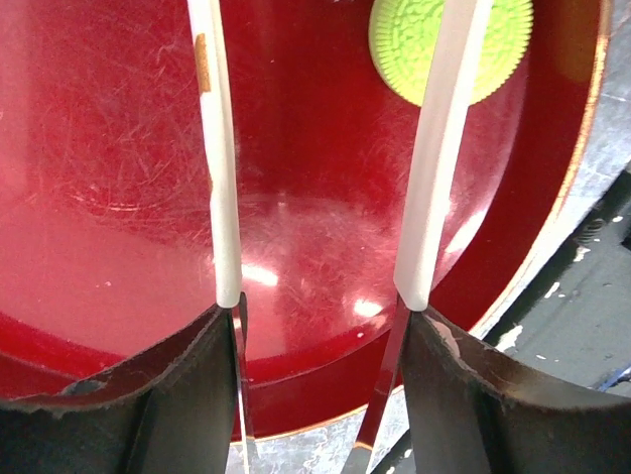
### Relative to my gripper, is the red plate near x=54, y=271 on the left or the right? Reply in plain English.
Relative to the end effector, the red plate near x=54, y=271 falls on the left.

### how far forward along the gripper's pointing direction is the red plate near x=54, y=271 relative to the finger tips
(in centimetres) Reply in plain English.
Along the gripper's pointing direction, the red plate near x=54, y=271 lies ahead of the fingertips by 2.3 centimetres.

